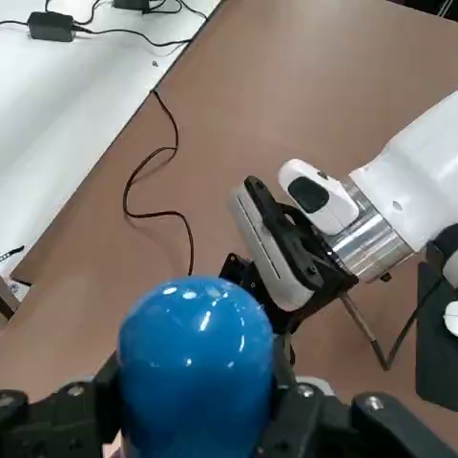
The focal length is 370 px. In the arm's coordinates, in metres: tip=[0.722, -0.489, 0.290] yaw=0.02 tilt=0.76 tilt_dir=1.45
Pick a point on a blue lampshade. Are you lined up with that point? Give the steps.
Blue lampshade: at (195, 357)
Spot straight below the gripper: (203, 354)
Gap right in the picture ≈ -0.005 m
Gap up in the picture ≈ -0.016 m
Picture right, in the arm's axes = (cos(yaw), sin(yaw)) = (cos(0.02), sin(0.02)) = (1.000, 0.020)
Picture up, in the arm's axes = (-sin(yaw), cos(yaw)) = (-0.020, 1.000)
Move = gap right × picture right + gap up × picture up = -0.005 × (1.000, 0.020) + (-0.016) × (-0.020, 1.000) = (-0.005, -0.016) m
Target = tip + move = (0.722, -0.489) + (-0.005, -0.016) = (0.717, -0.505) m
Length of the move = √((-0.005)² + (-0.016)²) = 0.017 m
Lined up (within 0.02 m)? 0.017 < 0.02, so yes
